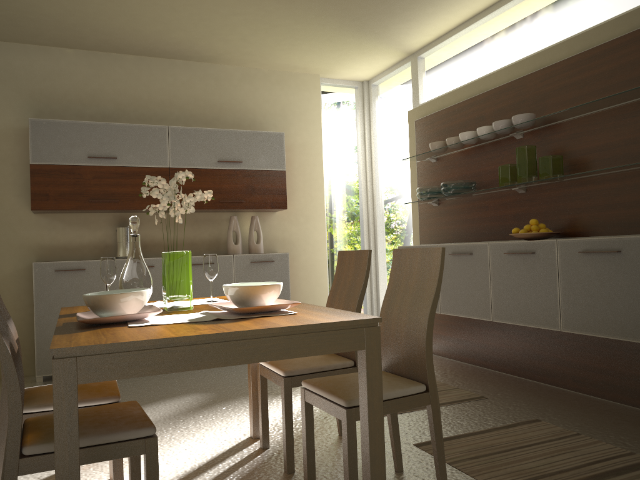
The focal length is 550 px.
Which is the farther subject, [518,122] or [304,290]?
[304,290]

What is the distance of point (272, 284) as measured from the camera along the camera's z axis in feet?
7.33

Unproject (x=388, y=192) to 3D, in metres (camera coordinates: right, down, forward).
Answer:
(0.77, -0.53, 6.20)

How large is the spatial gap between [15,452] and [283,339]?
0.85 metres

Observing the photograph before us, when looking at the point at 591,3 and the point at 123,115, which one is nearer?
the point at 591,3

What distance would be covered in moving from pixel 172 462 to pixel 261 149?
3436 mm

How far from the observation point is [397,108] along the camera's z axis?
598 cm

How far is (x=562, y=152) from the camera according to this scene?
3.79 m

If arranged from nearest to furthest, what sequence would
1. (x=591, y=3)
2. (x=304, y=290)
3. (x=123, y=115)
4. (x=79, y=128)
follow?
(x=591, y=3)
(x=79, y=128)
(x=123, y=115)
(x=304, y=290)

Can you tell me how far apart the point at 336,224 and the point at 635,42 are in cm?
364

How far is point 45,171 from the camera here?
15.6 feet

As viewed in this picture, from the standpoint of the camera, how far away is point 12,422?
1.63m

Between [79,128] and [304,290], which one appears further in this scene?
[304,290]

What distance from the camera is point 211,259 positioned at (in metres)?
2.66

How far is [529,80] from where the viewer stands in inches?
159

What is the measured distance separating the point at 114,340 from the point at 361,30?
4.18 metres

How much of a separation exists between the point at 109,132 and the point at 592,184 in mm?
3951

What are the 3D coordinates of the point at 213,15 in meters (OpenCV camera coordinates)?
(-0.88, -1.85, 4.57)

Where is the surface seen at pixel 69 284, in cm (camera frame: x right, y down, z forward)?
(-217, 38, 479)

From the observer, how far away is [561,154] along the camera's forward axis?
380cm

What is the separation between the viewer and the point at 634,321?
9.73 feet

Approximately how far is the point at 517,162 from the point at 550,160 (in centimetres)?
28

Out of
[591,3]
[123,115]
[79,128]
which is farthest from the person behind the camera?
[123,115]
